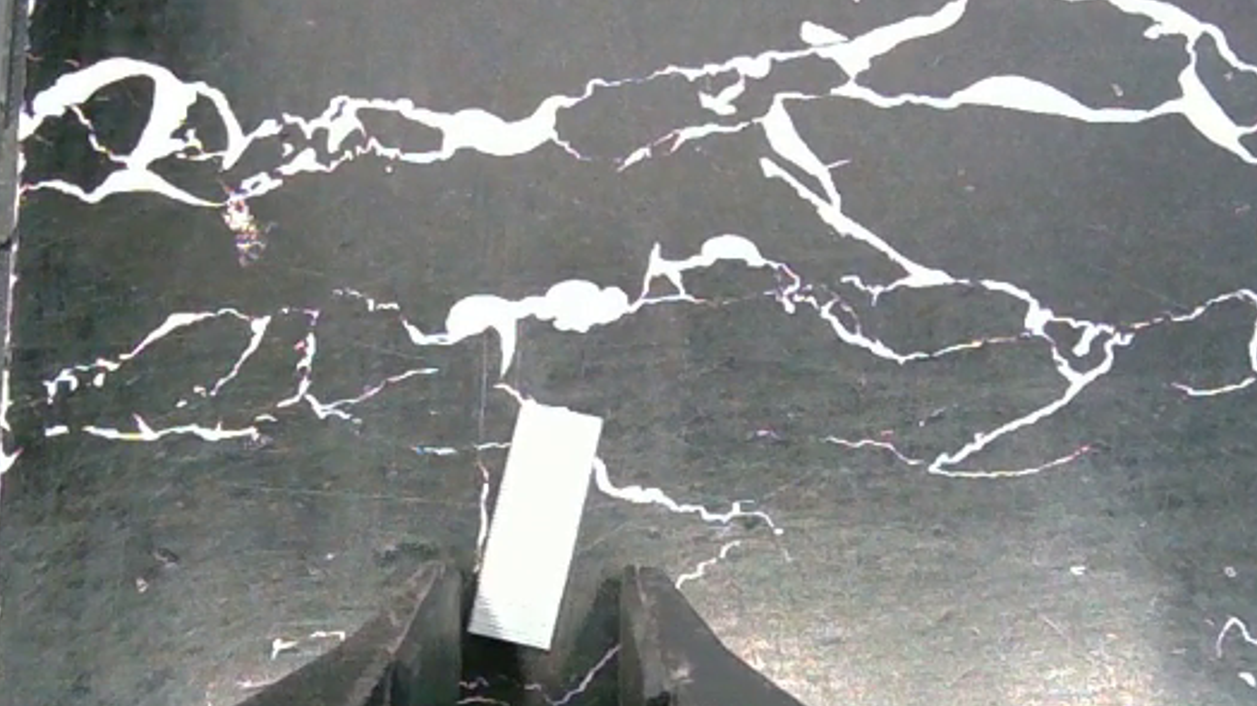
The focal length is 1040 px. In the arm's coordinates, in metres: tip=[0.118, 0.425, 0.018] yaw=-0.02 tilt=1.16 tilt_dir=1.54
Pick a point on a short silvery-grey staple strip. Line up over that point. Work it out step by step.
Short silvery-grey staple strip: at (537, 522)
Going straight down, the gripper lands at: (536, 593)
Error right in the image ≈ 0.000 m
Error up in the image ≈ 0.011 m
Image right, in the arm's axes = (cos(yaw), sin(yaw)) = (cos(-0.02), sin(-0.02)) = (1.000, -0.020)
Image up, in the arm's axes = (-sin(yaw), cos(yaw)) = (0.020, 1.000)
Move = error right × image right + error up × image up = 0.000 × (1.000, -0.020) + 0.011 × (0.020, 1.000) = (0.000, 0.011) m
Goal = tip + move = (0.118, 0.425) + (0.000, 0.011) = (0.118, 0.436) m
Distance to move = √(0.000² + 0.011²) = 0.011 m
Lined up before moving (within 0.02 m)? 0.011 < 0.02, so yes
